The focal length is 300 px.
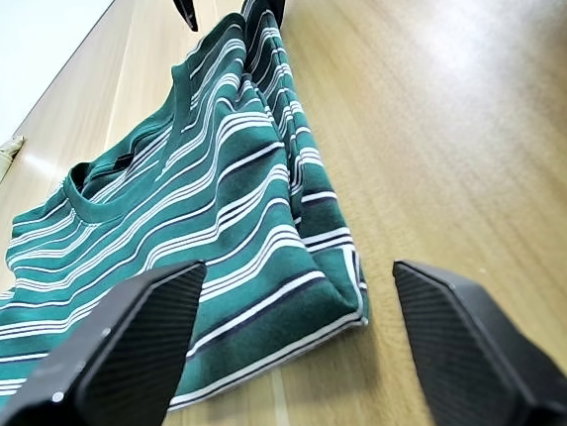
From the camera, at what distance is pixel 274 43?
0.207 m

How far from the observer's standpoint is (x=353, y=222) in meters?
0.124

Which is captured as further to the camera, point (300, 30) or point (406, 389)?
point (300, 30)

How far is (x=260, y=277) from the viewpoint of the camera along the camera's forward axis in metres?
0.104

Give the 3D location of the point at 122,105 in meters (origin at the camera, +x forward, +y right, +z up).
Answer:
(0.366, -0.186, 0.123)

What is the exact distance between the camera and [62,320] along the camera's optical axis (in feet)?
0.631

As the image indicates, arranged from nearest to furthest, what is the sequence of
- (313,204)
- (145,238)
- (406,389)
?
(406,389) → (313,204) → (145,238)

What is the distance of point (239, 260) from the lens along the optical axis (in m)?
0.115

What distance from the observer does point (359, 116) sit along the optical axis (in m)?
0.149

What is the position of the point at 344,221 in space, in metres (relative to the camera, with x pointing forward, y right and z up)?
(0.115, 0.024, -0.003)

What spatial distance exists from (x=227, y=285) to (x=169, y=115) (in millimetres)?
198

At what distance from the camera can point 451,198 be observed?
0.349 feet

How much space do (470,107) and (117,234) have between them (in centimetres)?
21.9

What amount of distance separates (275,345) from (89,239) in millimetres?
206

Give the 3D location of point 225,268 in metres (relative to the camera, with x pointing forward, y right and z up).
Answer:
(0.118, -0.023, -0.022)

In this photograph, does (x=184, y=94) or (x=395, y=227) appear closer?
(x=395, y=227)

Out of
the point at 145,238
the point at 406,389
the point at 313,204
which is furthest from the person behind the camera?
the point at 145,238

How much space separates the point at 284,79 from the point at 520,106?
0.119 metres

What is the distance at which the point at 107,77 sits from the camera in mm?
454

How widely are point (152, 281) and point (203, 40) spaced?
0.233 metres

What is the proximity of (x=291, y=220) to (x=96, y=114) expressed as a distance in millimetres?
400

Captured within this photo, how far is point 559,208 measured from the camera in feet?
0.284
